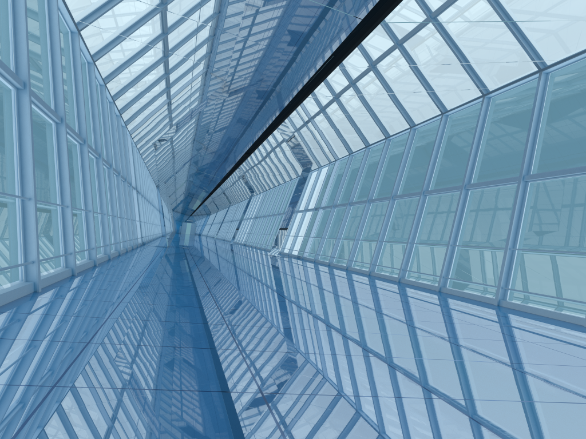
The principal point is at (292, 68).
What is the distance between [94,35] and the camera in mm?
10044

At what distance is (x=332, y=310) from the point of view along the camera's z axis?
5.80 metres

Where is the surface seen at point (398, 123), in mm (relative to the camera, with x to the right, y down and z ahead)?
(3161, 1650, 14506)

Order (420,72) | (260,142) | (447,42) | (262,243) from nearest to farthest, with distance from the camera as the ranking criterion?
(447,42)
(420,72)
(260,142)
(262,243)

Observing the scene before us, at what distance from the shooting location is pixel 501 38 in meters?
7.59

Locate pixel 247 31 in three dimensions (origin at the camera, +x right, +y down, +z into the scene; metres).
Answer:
(-0.73, -0.60, 7.73)

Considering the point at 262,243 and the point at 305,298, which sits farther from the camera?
the point at 262,243

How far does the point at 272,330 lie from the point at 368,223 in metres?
30.7

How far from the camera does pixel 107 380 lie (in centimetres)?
248

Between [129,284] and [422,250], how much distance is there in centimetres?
3009

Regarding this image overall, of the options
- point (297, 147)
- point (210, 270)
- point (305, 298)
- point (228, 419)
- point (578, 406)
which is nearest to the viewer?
point (228, 419)

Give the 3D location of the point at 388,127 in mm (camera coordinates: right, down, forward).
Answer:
(2961, 1837, 15055)

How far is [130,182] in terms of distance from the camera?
18.8m

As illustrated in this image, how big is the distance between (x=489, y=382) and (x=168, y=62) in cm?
846

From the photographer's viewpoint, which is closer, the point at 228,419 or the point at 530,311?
the point at 228,419

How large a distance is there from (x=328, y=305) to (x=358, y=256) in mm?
27644

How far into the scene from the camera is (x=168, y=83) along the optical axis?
465 inches

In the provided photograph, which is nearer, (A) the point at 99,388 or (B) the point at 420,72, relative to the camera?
(A) the point at 99,388

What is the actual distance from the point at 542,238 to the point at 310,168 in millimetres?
26239

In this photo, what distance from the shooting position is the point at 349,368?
3.16 metres

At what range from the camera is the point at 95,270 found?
8080 millimetres

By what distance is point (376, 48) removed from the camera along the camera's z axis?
7420 millimetres

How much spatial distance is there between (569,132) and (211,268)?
4271 cm
